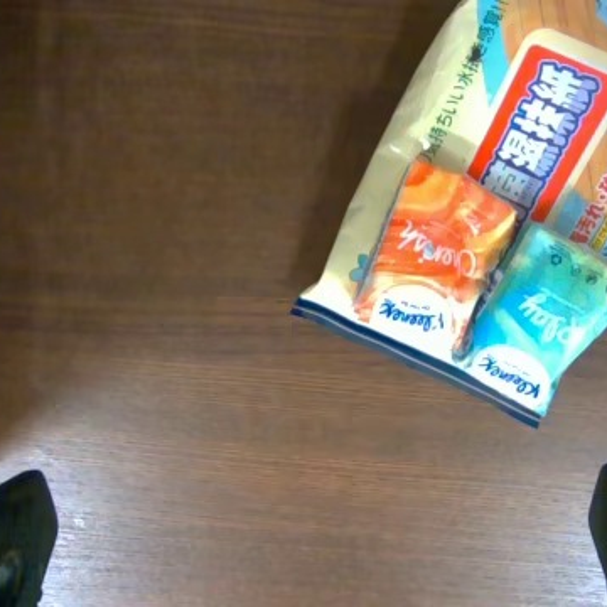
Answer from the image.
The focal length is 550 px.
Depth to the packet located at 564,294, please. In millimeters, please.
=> I'd estimate 228 mm.
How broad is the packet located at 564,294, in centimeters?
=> My estimate is 4.5 cm.
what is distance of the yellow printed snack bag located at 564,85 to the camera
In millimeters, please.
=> Estimated at 241 mm.
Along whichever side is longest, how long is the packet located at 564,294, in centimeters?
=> 7.2 cm end to end.
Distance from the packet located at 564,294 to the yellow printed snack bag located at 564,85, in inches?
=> Roughly 3.7 in.
